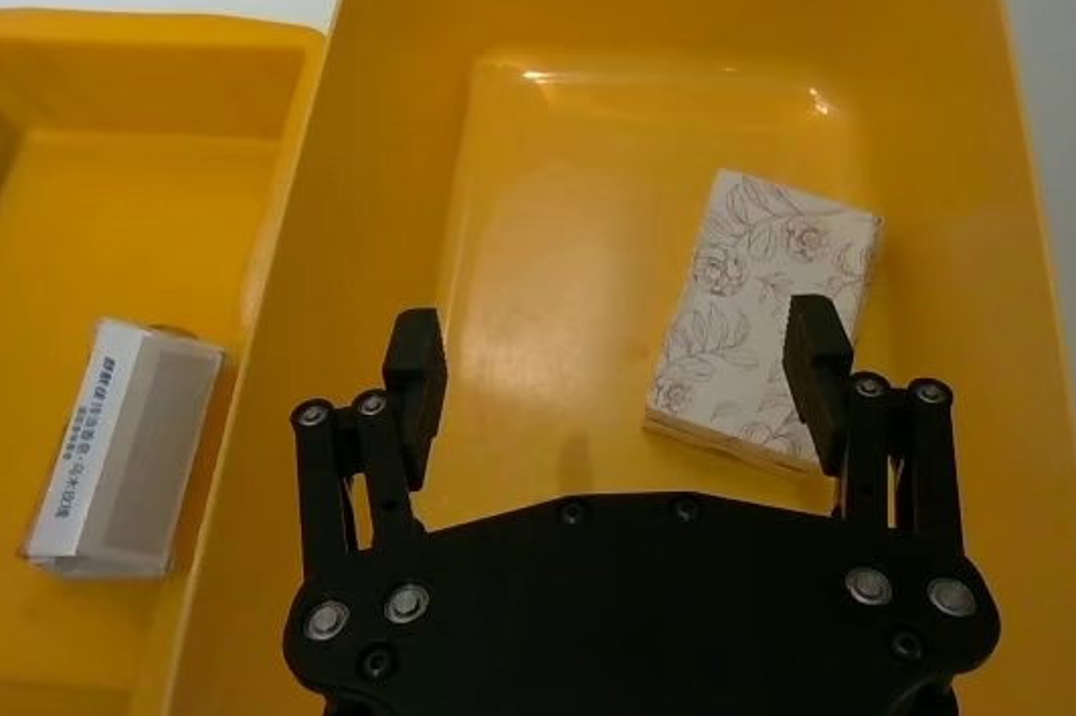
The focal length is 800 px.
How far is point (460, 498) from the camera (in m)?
0.291
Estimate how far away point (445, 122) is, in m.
0.340
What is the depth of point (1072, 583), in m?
0.177
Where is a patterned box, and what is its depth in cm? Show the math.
Pixel: (769, 308)
Endpoints: (728, 446), (806, 193)
Size in pixels = √((806 − 728)² + (446 − 193)²) = 265 px
Actual size ≈ 10.1 cm
Depth = focal length × actual size / size in pixels = 800 × 10.1 / 265 = 30.5 cm
